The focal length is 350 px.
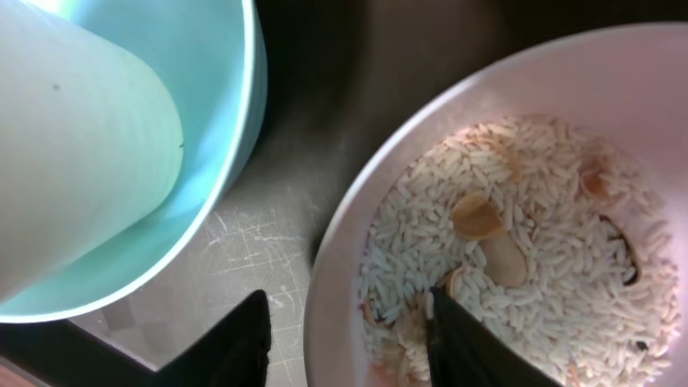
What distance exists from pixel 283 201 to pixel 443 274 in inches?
2.18

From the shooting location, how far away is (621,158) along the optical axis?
95 millimetres

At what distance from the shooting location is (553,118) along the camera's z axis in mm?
93

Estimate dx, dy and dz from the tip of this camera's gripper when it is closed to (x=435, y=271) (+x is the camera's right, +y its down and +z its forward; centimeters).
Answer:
(2.8, -1.2, 0.7)

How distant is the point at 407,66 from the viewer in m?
0.11

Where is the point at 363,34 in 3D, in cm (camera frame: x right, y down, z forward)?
(0.7, -4.8, 10.6)

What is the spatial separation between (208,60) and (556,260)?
120mm

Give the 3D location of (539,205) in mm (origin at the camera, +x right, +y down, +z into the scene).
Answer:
(56, 4, 99)

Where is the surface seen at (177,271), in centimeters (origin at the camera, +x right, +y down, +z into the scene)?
(-5.8, 2.8, 12.4)

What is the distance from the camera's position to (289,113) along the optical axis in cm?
11.2

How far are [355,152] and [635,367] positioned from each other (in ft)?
0.34

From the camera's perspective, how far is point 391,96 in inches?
4.26

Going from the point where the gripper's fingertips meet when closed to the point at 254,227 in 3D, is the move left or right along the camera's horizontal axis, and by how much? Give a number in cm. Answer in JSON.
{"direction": "left", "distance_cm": 2.9}

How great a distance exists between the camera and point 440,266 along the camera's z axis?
10.2cm

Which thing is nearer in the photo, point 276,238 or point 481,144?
point 481,144

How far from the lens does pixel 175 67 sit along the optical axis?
111 millimetres

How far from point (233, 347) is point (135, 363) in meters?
0.09

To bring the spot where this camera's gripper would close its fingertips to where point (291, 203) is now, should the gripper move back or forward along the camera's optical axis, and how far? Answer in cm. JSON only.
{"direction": "forward", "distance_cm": 2.1}

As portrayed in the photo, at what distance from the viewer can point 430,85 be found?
107 mm

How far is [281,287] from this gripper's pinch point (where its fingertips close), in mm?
33

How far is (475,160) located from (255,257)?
0.08 meters

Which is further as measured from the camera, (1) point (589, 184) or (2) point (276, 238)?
(2) point (276, 238)

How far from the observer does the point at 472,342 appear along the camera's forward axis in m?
0.07

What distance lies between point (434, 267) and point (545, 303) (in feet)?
0.11
